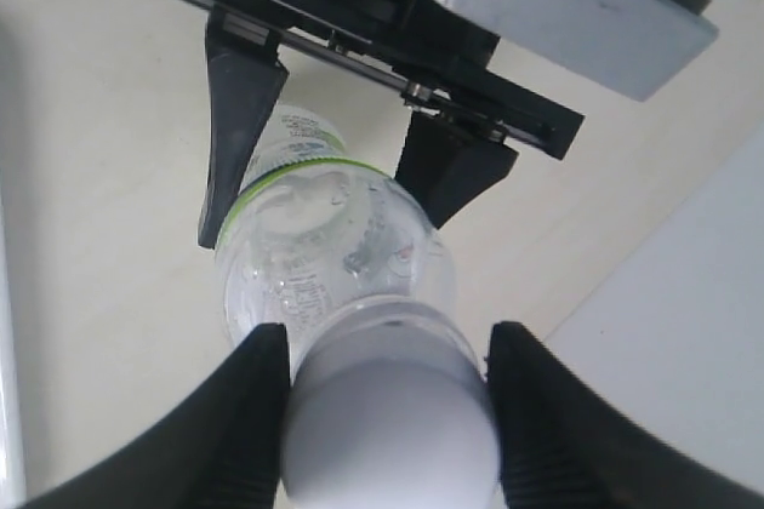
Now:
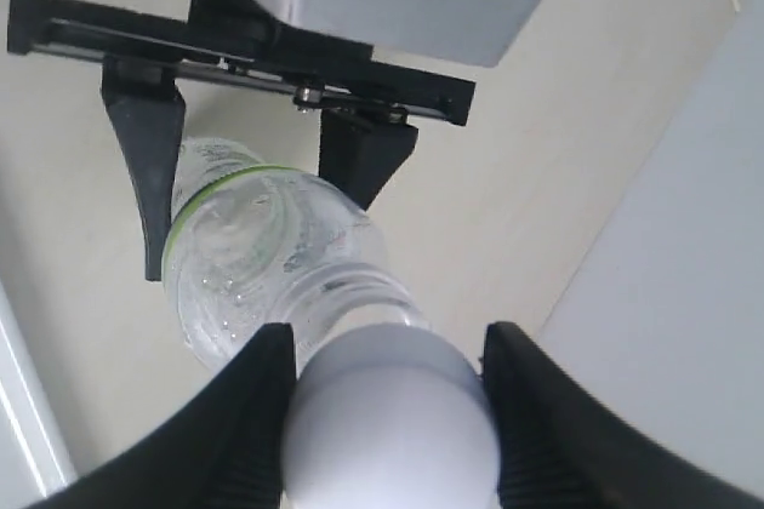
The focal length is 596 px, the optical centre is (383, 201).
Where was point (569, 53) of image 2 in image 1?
[617, 113]
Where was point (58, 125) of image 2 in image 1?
[112, 46]
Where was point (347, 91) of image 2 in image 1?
[448, 96]
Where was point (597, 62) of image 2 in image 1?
[639, 128]
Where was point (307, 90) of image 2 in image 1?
[418, 85]
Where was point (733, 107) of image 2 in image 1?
[755, 207]
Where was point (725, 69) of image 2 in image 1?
[755, 169]
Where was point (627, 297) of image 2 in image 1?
[610, 366]
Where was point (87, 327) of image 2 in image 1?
[82, 262]
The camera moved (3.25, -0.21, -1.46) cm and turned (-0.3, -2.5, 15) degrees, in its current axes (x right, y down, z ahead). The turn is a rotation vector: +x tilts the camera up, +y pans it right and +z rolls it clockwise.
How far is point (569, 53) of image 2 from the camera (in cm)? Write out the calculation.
Same point in image 1: (617, 113)
Lens distortion: small
Corrected for the turn = (617, 113) rotated by (0.3, 2.5, -15) degrees = (616, 46)
Disparity in x = 616 - 569 = 47 px
Pixels from centre = 616 - 383 = 233 px
Depth = (focal length · move right - pixels from centre · move ahead) / disparity = (596 · 3.25 - 233 · (-1.46)) / 47 = (1937 - (-340.18)) / 47 = 2277.18 / 47 = 48.5 cm
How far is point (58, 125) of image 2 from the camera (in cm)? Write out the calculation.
Same point in image 1: (112, 46)
Lens distortion: small
Corrected for the turn = (112, 46) rotated by (0.3, 2.5, -15) degrees = (112, 117)
Disparity in x = 112 - 58 = 54 px
Pixels from centre = 112 - 383 = -271 px
Depth = (focal length · move right - pixels from centre · move ahead) / disparity = (596 · 3.25 - (-271) · (-1.46)) / 54 = (1937 - 395.66) / 54 = 1541.34 / 54 = 28.5 cm
